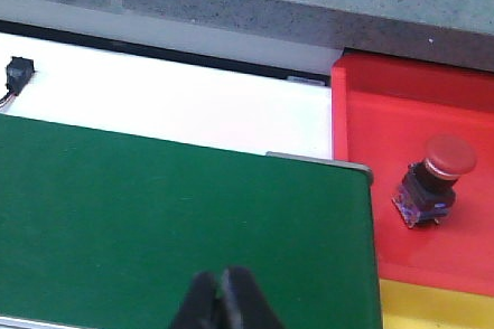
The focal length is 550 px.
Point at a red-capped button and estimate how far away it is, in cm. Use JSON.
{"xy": [449, 153], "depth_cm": 39.4}
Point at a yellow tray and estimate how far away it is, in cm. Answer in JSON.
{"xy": [429, 321], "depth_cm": 38.4}
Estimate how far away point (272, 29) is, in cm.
50.3
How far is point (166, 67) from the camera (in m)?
0.55
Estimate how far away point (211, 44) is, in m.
0.54
